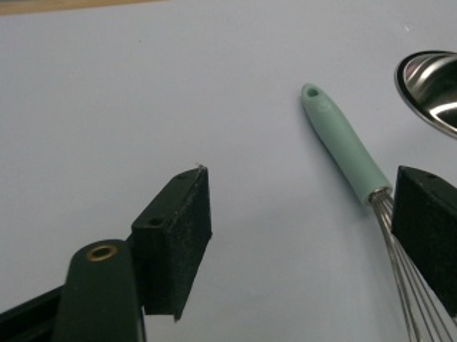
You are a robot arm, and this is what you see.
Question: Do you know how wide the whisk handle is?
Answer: Around 0.9 inches.

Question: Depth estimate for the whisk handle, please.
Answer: Around 7.9 inches.

